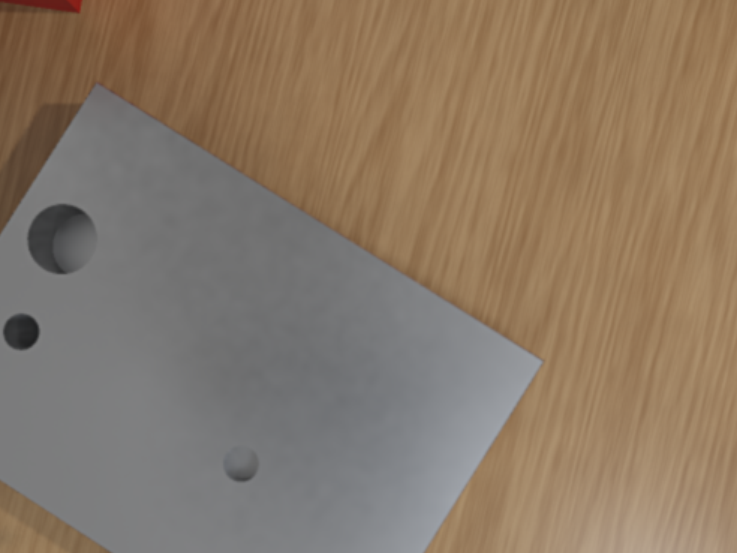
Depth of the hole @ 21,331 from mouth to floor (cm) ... 1.7
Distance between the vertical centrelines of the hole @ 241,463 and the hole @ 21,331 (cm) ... 7.1
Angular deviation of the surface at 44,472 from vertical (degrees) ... 90
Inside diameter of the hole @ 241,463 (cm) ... 1.0
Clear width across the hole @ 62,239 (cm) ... 2.0
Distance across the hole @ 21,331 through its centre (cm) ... 1.0
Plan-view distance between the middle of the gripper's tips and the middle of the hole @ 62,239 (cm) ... 11.3
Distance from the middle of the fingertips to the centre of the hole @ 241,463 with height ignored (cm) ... 3.8
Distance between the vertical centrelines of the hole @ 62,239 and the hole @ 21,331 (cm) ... 2.8
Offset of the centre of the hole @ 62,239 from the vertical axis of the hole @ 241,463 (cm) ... 7.9
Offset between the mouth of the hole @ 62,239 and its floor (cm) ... 1.5
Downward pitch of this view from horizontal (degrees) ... 85
